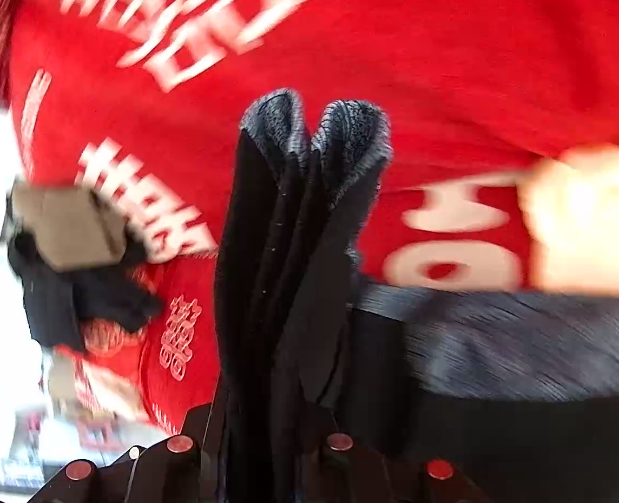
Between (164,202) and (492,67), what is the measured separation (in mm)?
574

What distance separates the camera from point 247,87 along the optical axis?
28.2 cm

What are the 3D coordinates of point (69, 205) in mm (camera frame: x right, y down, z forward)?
(-576, -134, 656)

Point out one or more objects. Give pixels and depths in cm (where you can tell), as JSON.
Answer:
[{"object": "red bedspread", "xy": [427, 45], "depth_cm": 18.5}, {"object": "pants", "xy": [286, 278], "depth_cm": 8.2}, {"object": "waistband", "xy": [524, 338]}]

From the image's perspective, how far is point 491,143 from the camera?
0.758ft

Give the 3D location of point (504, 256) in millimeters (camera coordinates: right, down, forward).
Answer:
(168, -1, 251)

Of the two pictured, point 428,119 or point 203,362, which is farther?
point 203,362

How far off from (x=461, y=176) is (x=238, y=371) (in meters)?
0.284

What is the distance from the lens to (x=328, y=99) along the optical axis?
0.259m

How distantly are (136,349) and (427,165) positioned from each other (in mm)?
841

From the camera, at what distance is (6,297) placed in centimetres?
290.0

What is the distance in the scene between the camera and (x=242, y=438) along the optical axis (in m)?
0.074

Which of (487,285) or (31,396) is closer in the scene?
(487,285)

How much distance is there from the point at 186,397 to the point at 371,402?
0.559 metres

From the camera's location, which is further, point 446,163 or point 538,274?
point 446,163

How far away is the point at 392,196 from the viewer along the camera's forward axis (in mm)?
358

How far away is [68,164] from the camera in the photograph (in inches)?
22.04

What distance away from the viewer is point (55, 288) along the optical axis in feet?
2.220
